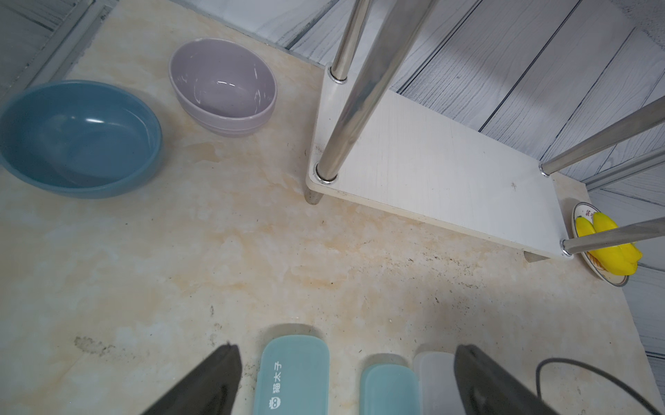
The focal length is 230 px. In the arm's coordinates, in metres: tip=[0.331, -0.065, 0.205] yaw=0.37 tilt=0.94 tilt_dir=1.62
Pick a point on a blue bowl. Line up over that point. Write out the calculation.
Blue bowl: pixel (78, 140)
Going straight down, the gripper lands at: (274, 336)
Error right in the picture: about -0.217 m
Error up in the picture: about 0.178 m
Picture right, in the arm's axes = (cos(yaw), sin(yaw)) = (cos(0.37), sin(0.37)) = (0.932, 0.362)
Picture up, in the arm's axes = (-sin(yaw), cos(yaw)) = (-0.362, 0.932)
Move = error right * picture right + error up * picture up = -0.217 * (0.932, 0.362) + 0.178 * (-0.362, 0.932) = (-0.267, 0.087) m
Target = tip + move = (0.331, -0.065) + (-0.267, 0.087) = (0.064, 0.022) m
Length of the move = sqrt((-0.267)^2 + 0.087^2) = 0.281 m
Lined up to begin with (within 0.02 m)? 0.281 >= 0.02, so no
